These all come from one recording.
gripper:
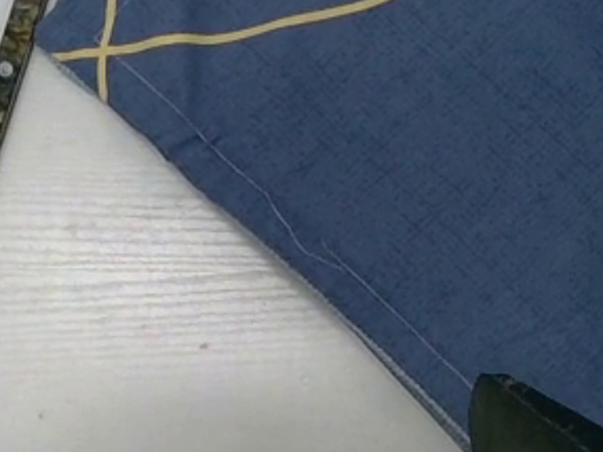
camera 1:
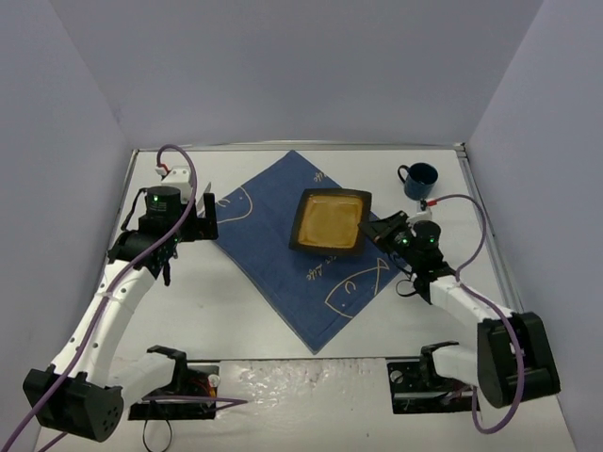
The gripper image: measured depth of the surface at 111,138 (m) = 0.357
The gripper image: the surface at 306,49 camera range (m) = 0.365
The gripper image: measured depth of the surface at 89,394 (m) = 0.341
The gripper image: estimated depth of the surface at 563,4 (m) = 0.378
